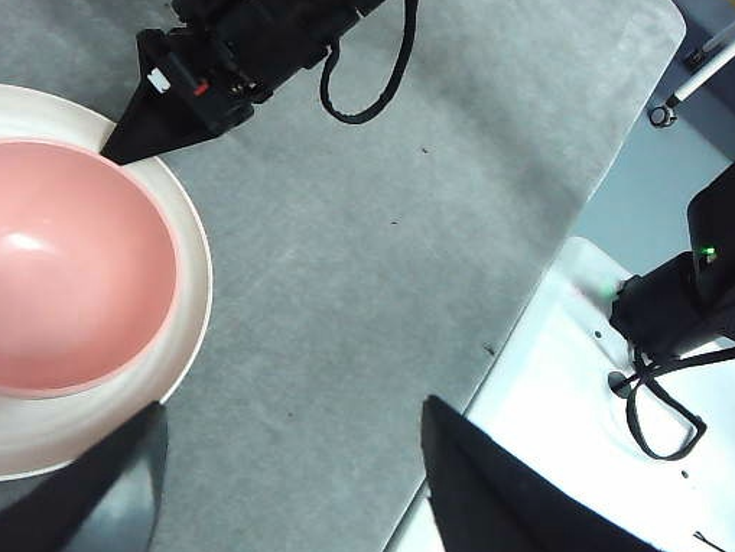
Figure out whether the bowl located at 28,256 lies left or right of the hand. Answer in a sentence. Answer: Pretty sure it's left.
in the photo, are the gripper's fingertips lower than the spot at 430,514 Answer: No.
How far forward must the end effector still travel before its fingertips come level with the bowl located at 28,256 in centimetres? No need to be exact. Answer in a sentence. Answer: The bowl located at 28,256 is 21 centimeters ahead.
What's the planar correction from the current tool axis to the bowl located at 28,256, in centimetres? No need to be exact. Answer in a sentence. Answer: Go 14 centimeters left and 4 centimeters down.
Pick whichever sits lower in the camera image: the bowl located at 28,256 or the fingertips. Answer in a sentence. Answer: The fingertips are lower in the camera image.
